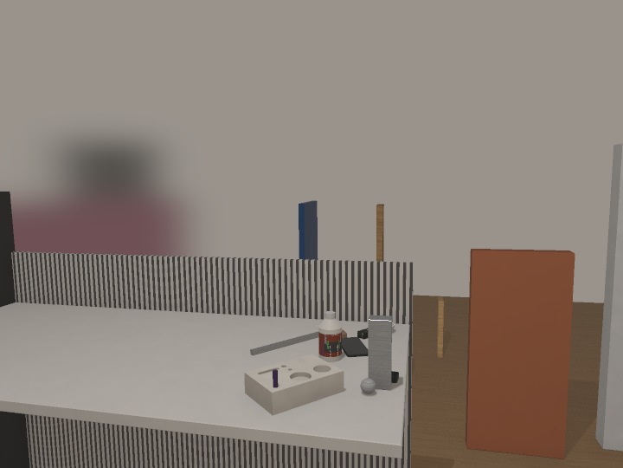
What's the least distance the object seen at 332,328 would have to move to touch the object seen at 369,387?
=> 193 millimeters
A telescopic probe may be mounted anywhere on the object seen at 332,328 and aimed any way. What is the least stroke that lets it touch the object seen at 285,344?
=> 127 millimeters
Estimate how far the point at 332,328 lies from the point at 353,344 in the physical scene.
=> 162 millimeters
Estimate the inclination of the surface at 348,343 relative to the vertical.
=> 90 degrees
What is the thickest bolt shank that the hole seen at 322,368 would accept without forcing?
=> 45 millimeters
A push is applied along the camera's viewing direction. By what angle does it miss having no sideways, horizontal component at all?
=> 83 degrees
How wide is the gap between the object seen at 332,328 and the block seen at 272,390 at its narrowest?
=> 86 millimeters
